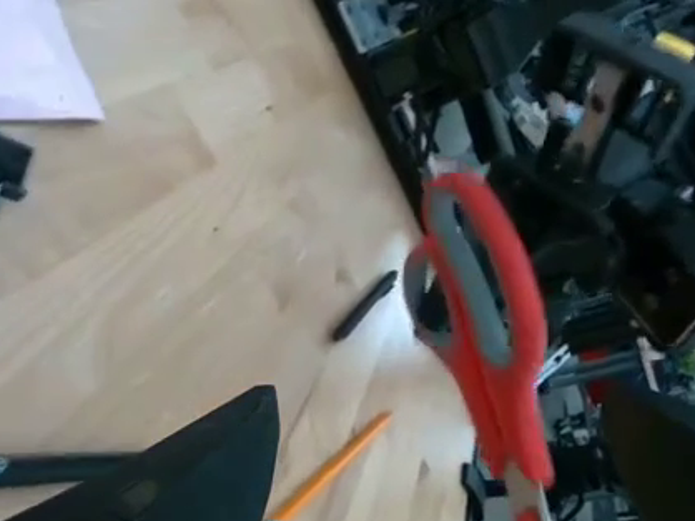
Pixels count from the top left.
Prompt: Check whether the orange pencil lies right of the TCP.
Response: Nope.

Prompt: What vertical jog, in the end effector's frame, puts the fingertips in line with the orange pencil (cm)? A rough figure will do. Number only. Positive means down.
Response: 14

